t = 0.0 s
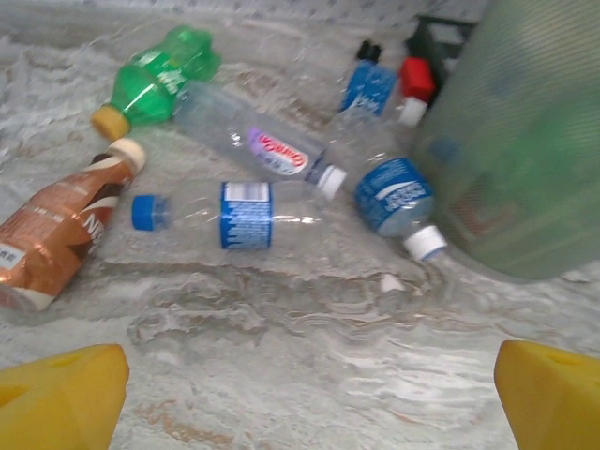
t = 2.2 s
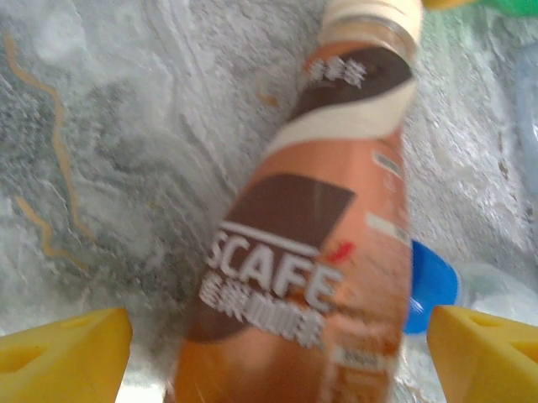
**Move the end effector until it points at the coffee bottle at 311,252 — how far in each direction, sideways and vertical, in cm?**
I'd say 1 centimeter to the right and 3 centimeters up.

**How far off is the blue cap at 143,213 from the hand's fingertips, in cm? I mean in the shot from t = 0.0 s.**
I'd put it at 24 centimeters.

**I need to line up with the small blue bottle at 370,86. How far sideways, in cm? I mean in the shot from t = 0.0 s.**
7 centimeters to the right, more or less.

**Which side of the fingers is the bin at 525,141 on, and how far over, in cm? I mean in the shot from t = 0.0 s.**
15 centimeters to the right.

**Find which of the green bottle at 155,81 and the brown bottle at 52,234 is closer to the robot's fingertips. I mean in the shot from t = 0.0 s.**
The closer one is the brown bottle.

